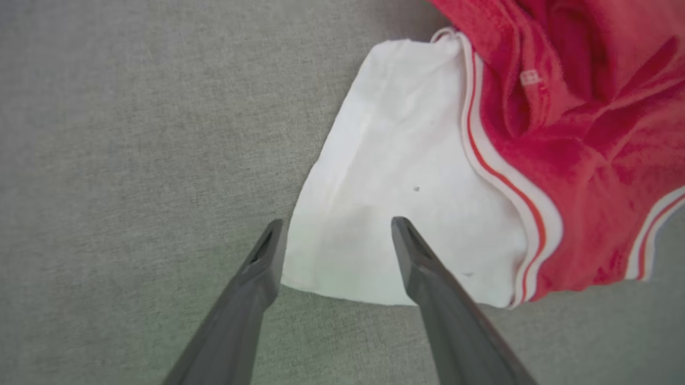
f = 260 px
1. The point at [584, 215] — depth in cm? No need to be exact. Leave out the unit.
13
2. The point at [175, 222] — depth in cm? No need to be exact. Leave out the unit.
13
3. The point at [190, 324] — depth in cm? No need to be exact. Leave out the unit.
12
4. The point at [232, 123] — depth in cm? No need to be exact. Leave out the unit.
14
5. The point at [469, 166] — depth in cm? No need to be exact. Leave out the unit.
14
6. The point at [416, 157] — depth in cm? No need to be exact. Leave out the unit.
14
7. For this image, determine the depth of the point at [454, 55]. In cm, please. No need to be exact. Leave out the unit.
13
